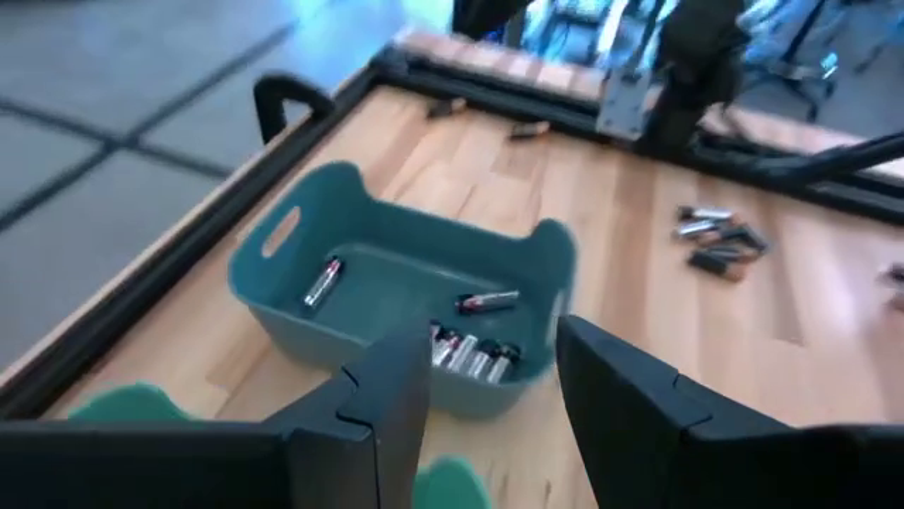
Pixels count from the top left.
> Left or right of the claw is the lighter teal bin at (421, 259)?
left
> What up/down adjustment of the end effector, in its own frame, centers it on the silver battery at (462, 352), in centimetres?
11.6 down
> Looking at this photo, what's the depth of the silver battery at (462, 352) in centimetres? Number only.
32.1
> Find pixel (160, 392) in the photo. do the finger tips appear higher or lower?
higher
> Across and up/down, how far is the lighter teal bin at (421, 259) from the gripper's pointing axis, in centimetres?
4.0 left; 7.6 down
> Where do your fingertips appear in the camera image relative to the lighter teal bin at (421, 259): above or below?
below
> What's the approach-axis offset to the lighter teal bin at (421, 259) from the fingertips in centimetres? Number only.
26.4
